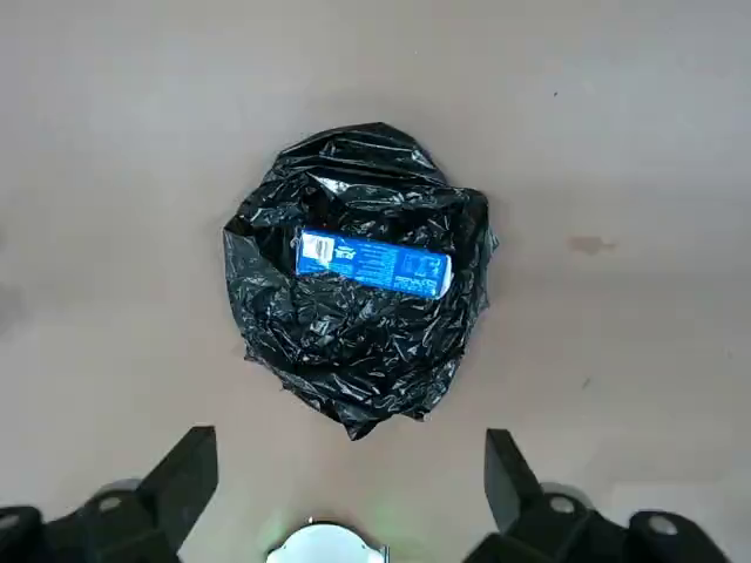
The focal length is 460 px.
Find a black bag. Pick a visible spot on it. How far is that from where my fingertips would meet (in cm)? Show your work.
Where the fingertips would meet: pixel (353, 435), depth ≈ 15.6 cm
Black bag: pixel (353, 351), depth ≈ 62.9 cm
Forward = object depth − fingertip depth = 62.9 − 15.6 = 47.3 cm
Right of the fingertips ≈ -2.5 cm
Down from the fingertips ≈ 3.7 cm
Total distance = √(forward² + right² + down²) = √(47.3² + (-2.5)² + 3.7²) = 47.5 cm
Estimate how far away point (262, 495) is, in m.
0.709
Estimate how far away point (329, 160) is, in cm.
52.6
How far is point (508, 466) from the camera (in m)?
0.115
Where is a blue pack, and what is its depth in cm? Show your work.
Location: (372, 262)
Opposite edges: (295, 249), (452, 279)
Size in pixels = √((452 − 295)² + (279 − 249)²) = 160 px
Actual size ≈ 18.9 cm
Depth = focal length × actual size / size in pixels = 460 × 18.9 / 160 = 54.3 cm
